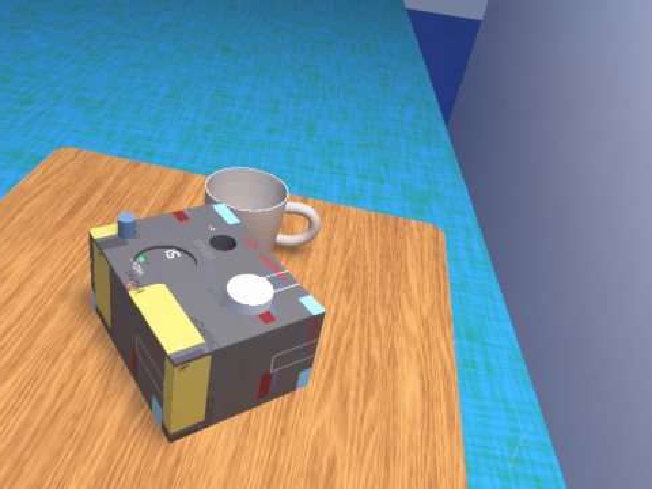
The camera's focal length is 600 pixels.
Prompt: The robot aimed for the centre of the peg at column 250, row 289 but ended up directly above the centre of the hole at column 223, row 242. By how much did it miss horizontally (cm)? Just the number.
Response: 6.1

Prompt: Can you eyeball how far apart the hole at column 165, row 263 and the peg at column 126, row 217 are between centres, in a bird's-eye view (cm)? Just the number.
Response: 4.1

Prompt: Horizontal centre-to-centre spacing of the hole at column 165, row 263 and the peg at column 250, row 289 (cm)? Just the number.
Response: 6.2

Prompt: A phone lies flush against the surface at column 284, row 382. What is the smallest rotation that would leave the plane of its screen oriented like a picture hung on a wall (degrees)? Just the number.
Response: 0

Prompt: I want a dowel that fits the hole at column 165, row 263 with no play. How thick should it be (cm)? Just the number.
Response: 4.2

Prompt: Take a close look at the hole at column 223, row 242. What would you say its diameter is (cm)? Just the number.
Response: 1.9

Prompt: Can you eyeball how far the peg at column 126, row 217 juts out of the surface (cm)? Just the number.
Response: 1.4

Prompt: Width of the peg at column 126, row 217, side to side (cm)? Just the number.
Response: 1.2

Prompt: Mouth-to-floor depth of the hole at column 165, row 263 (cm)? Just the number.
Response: 0.3

